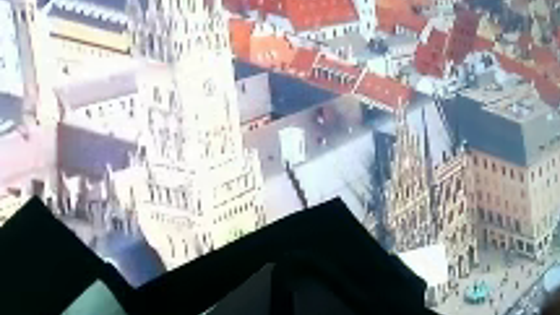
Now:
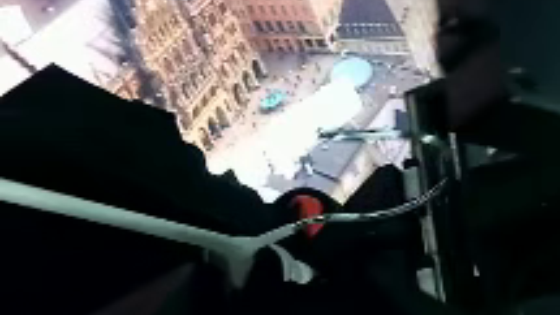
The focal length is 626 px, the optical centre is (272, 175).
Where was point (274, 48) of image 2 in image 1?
[489, 240]
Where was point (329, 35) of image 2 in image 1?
[538, 241]
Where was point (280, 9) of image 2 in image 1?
[503, 202]
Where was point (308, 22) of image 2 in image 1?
[524, 223]
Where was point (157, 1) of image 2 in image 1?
[411, 161]
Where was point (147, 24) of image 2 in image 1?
[398, 181]
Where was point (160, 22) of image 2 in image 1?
[408, 182]
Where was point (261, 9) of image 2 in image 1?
[488, 197]
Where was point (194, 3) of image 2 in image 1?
[438, 173]
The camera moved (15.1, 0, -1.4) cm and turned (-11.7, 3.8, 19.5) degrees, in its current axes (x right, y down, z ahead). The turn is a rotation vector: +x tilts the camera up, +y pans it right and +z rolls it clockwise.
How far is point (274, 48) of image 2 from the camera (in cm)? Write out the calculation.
Same point in image 1: (489, 240)
Lens distortion: small
With the camera's turn undone = (489, 240) rotated by (11.7, -3.8, -19.5) degrees = (434, 45)
Disparity in x = 434 - 274 = 160 px
Pixels from centre = 434 - 272 = 162 px
Depth = (focal length * move right - pixels from centre * move ahead) / disparity = (626 * 15.1 - 162 * (-1.4)) / 160 = (9452.6 - (-226.8)) / 160 = 9679.4 / 160 = 60.5 cm
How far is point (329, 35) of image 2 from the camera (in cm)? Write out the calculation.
Same point in image 1: (538, 241)
Lens distortion: small
With the camera's turn undone = (538, 241) rotated by (11.7, -3.8, -19.5) degrees = (479, 30)
Disparity in x = 479 - 329 = 150 px
Pixels from centre = 479 - 272 = 207 px
Depth = (focal length * move right - pixels from centre * move ahead) / disparity = (626 * 15.1 - 207 * (-1.4)) / 150 = (9452.6 - (-289.8)) / 150 = 9742.4 / 150 = 64.9 cm
